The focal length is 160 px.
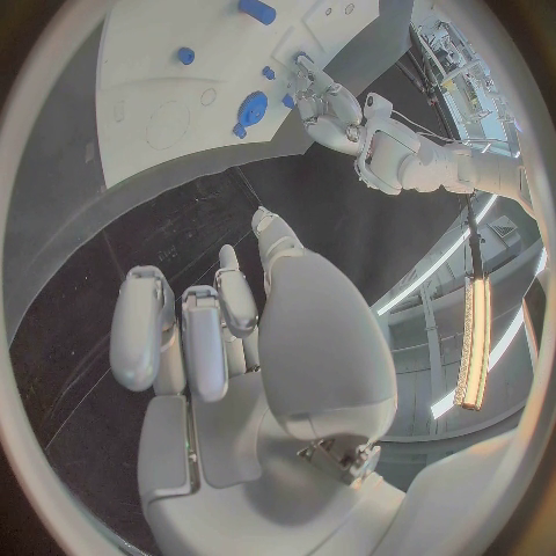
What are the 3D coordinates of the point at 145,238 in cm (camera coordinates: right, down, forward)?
(-58.4, -14.6, 56.9)

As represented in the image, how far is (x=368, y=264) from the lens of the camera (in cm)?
100.6

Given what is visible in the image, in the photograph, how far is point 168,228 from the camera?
63.8 centimetres

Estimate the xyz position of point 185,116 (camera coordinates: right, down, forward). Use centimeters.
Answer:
(-11.7, -17.5, 14.9)

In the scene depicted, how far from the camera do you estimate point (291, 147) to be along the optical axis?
527 mm

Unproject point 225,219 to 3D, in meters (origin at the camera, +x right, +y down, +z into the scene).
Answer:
(-0.259, -0.256, 0.813)

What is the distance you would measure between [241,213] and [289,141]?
0.486m

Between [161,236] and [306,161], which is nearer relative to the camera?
[161,236]

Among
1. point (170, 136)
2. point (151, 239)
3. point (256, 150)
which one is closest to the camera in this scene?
point (170, 136)

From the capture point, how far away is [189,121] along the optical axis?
160 mm

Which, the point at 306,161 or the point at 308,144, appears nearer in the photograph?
the point at 308,144

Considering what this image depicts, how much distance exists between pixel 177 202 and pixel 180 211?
0.048 metres

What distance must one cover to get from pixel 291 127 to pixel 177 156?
356mm

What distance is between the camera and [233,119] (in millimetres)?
222

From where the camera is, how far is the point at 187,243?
2.229 feet

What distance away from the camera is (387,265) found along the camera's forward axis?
3.215 ft

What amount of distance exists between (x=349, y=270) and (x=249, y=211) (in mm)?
760

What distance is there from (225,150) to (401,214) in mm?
1127

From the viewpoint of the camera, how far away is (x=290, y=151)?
21.62 inches

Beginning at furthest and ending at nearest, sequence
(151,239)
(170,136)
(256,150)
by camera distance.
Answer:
(151,239) > (256,150) > (170,136)

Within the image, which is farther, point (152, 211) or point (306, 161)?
point (306, 161)

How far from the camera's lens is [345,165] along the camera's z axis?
0.801 metres

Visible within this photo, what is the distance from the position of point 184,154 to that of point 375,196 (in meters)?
1.050
